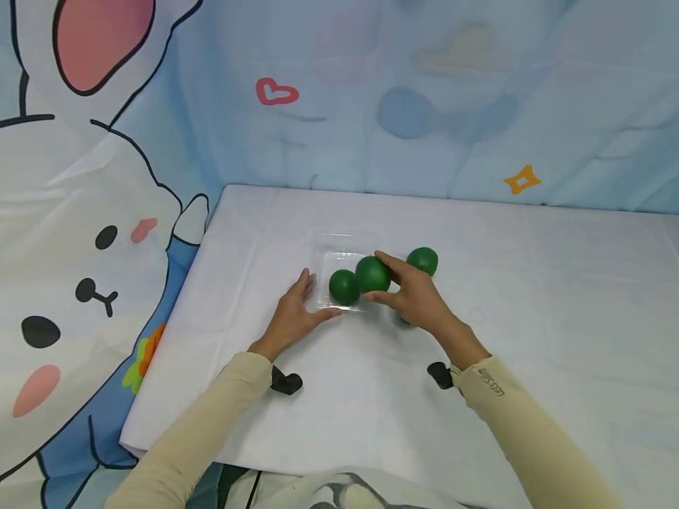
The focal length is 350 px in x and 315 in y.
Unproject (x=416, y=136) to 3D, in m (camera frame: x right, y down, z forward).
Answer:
(0.140, -0.238, 0.645)

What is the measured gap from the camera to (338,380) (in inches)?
22.05

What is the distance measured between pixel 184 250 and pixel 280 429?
0.391 meters

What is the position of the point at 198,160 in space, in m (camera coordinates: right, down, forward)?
(-0.271, -0.203, 0.652)

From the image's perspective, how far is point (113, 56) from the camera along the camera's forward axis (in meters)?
0.392

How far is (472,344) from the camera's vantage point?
16.85 inches

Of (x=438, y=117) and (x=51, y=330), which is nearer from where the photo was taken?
(x=51, y=330)

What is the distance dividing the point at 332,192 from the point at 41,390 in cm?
63.9

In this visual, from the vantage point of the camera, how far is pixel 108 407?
47.4 centimetres

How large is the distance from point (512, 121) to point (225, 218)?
0.574 m

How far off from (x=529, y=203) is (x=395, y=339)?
0.465m

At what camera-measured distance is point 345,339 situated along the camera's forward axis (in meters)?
0.603

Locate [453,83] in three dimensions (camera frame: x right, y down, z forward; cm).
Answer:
(17.0, -28.4, 53.3)

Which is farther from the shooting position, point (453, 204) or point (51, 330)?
point (453, 204)

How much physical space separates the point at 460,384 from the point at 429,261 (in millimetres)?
281

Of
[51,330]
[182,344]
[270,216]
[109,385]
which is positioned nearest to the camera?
[51,330]

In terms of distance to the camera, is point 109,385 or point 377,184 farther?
point 377,184

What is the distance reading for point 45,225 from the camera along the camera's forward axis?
0.346 m

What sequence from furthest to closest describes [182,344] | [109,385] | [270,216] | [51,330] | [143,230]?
[270,216] > [182,344] > [143,230] > [109,385] > [51,330]

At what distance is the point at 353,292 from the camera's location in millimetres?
610

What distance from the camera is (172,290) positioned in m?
0.619

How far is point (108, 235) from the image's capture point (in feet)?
1.469

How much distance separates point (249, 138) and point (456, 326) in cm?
51.7
